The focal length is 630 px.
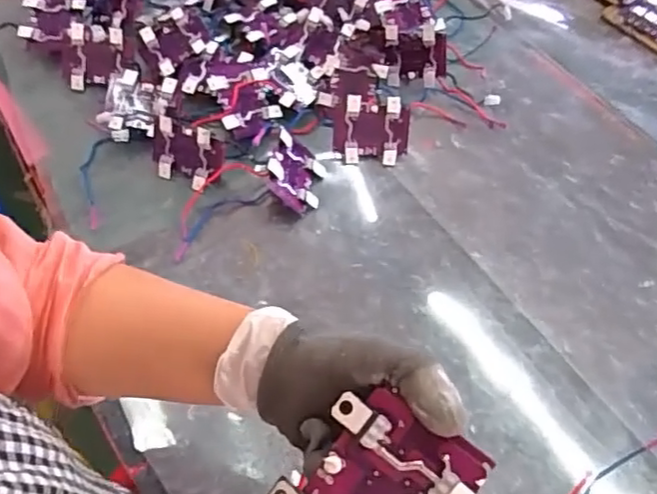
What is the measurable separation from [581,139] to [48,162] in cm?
72.2

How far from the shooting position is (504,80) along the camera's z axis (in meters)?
0.928

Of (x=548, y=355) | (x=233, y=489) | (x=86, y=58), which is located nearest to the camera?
(x=233, y=489)

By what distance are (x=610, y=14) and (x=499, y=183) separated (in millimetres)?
427

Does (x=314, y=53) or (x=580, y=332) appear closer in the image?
(x=580, y=332)

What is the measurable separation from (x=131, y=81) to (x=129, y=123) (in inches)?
2.99

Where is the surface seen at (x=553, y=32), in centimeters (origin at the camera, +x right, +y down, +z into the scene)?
(35.8, -34.1, 100.1)

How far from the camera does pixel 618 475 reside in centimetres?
64.5

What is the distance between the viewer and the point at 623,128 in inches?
34.76

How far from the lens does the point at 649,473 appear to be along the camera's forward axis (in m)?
0.643

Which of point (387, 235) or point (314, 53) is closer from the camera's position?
point (387, 235)

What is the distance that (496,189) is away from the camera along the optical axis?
808mm

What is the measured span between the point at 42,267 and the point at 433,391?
24.1 centimetres

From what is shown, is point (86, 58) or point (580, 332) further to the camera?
point (86, 58)

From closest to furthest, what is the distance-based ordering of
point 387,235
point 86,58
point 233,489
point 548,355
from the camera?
point 233,489 < point 548,355 < point 387,235 < point 86,58

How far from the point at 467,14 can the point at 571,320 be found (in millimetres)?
532

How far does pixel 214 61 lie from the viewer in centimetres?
87.1

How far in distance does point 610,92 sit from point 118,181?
2.350 ft

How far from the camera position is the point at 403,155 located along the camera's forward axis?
2.754 ft

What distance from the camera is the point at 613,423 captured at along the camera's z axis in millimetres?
655

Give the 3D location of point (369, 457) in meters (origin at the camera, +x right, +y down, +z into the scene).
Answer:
(0.020, 0.100, 0.300)

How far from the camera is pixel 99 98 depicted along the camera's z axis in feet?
2.861

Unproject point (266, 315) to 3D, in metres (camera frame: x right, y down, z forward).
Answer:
(-0.036, 0.039, 0.362)
